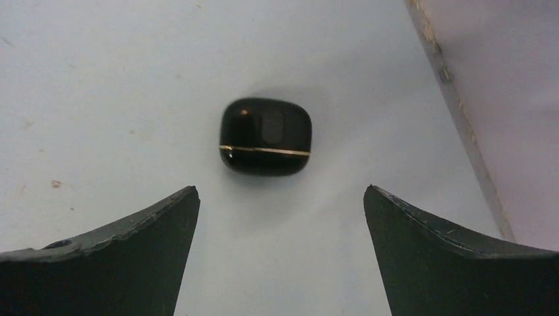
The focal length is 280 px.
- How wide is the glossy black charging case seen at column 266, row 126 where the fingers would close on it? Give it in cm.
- 5.0 cm.
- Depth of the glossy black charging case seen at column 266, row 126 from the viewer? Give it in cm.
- 15.5 cm.
